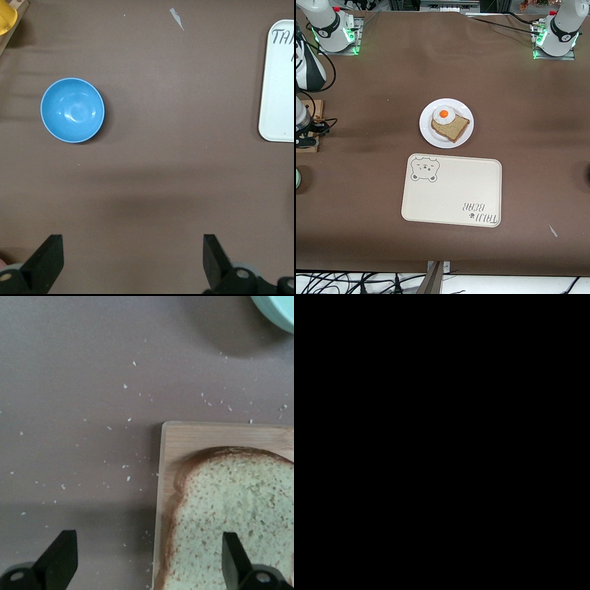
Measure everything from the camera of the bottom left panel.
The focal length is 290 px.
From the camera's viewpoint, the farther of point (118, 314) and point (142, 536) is point (142, 536).
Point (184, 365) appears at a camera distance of twenty centimetres.
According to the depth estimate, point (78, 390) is twenty centimetres from the camera.
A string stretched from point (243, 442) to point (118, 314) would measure thirteen centimetres.
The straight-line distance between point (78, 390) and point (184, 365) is eight centimetres.
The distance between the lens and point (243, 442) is twenty-one centimetres.
